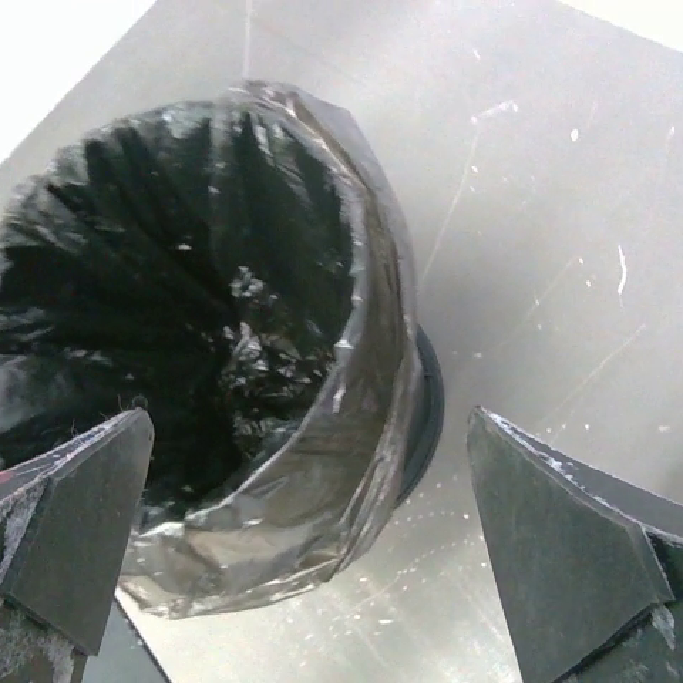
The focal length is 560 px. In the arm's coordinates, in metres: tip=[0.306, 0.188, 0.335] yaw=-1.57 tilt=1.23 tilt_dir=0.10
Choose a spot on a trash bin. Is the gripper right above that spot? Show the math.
Trash bin: at (202, 269)
Where the gripper would land: (383, 475)
Error right in the picture ≈ -0.131 m
Error up in the picture ≈ 0.153 m
Picture right, in the arm's axes = (cos(yaw), sin(yaw)) = (cos(-1.57), sin(-1.57)) = (0.001, -1.000)
Picture up, in the arm's axes = (-sin(yaw), cos(yaw)) = (1.000, 0.001)
Move = error right · picture right + error up · picture up = -0.131 · (0.001, -1.000) + 0.153 · (1.000, 0.001) = (0.153, 0.131) m
Target = tip + move = (0.306, 0.188) + (0.153, 0.131) = (0.459, 0.319) m
Length of the move = √(0.153² + 0.131²) = 0.201 m
Lined up (within 0.02 m)? 0.201 ≥ 0.02, so no
